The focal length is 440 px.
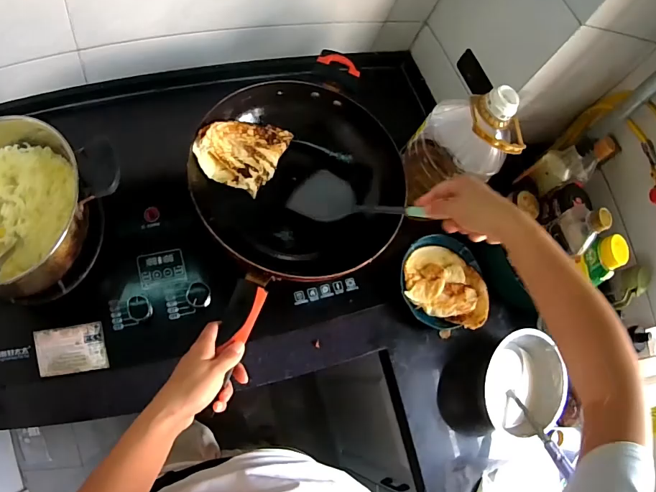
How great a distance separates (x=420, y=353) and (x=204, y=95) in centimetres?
58.4

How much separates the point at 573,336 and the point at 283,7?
69.0 centimetres

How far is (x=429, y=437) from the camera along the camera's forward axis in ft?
2.412

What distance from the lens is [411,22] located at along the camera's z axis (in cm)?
85.4

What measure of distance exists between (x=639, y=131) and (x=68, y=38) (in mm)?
1082

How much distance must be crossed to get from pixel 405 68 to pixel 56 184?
31.07 inches

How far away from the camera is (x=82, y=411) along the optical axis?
593mm

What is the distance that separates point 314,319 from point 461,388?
0.330m

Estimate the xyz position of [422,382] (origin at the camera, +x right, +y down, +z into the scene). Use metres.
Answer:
(0.175, 0.248, 0.764)

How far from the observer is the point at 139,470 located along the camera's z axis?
35.4 cm

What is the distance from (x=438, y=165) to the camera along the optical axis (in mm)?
695

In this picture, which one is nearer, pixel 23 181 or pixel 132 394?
pixel 23 181

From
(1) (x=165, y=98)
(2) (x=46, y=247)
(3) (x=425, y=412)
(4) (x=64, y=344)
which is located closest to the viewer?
(2) (x=46, y=247)

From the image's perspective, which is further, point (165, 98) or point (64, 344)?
point (165, 98)

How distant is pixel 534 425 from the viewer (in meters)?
0.712

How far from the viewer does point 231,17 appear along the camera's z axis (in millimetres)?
685

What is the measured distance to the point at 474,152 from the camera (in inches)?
25.45

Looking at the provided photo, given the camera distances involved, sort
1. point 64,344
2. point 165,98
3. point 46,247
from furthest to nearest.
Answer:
1. point 165,98
2. point 64,344
3. point 46,247

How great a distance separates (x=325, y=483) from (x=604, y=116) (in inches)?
36.02

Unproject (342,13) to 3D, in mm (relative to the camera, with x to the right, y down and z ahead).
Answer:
(36, -442, 760)

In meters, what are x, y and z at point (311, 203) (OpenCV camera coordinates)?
(-0.026, -0.065, 0.683)

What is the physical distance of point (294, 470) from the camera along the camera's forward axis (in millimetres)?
469

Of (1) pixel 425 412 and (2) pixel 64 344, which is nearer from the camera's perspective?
(2) pixel 64 344
